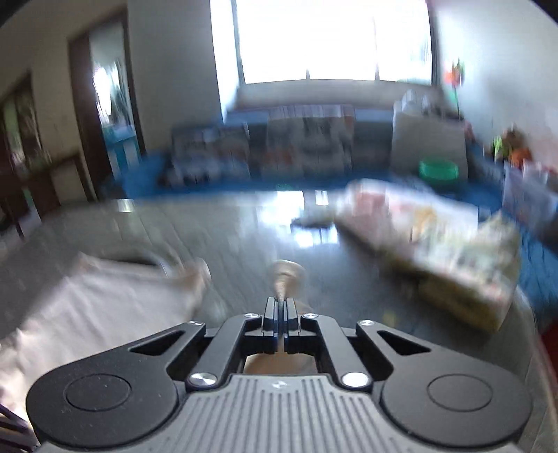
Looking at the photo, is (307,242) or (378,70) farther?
(378,70)

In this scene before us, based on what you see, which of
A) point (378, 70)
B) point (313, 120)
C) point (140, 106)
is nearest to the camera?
point (313, 120)

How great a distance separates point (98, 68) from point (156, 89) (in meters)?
2.440

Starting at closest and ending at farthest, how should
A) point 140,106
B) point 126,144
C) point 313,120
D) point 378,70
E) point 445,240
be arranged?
point 445,240, point 313,120, point 140,106, point 378,70, point 126,144

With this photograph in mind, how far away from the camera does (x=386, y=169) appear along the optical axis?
1.658m

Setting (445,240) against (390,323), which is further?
(445,240)

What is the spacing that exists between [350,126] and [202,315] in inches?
65.66

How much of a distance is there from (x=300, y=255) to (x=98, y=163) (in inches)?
115.95

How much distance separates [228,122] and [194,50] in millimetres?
713

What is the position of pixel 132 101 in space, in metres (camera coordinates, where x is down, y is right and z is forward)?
(-1.264, -1.322, 1.798)

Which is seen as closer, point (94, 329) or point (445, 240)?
point (94, 329)

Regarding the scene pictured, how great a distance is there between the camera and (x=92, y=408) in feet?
0.119

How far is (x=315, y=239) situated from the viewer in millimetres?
411

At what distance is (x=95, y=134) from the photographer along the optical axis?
2.139 metres

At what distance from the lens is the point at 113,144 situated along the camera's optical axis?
2.705 m

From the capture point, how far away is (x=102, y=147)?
2.274 m

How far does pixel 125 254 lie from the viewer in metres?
0.428

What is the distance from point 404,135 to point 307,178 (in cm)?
75.9

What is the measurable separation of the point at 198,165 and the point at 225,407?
6.197ft

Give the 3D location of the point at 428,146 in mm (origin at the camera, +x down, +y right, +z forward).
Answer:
(-650, 1010, 1463)

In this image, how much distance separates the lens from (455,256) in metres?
0.285

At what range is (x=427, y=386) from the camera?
0.159 ft

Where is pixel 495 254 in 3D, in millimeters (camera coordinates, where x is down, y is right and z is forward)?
(16, 290, 258)
